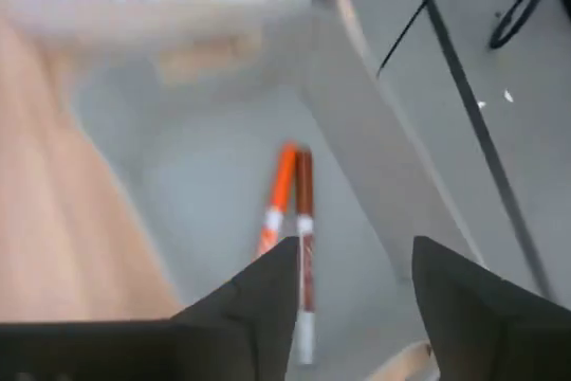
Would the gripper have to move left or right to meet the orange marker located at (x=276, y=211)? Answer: The answer is left.
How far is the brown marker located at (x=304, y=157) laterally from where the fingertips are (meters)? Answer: About 0.025 m to the left, I think.
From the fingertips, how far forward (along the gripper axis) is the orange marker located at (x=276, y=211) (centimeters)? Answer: 10.2 cm or so.
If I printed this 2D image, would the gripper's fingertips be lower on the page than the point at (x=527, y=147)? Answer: Yes.
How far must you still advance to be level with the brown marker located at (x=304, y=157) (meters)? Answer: 0.129 m ahead.
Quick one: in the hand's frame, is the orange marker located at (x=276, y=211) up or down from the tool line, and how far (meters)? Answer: Move 0.031 m down.
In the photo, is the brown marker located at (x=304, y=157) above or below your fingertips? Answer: In the photo, the brown marker located at (x=304, y=157) is above the fingertips.
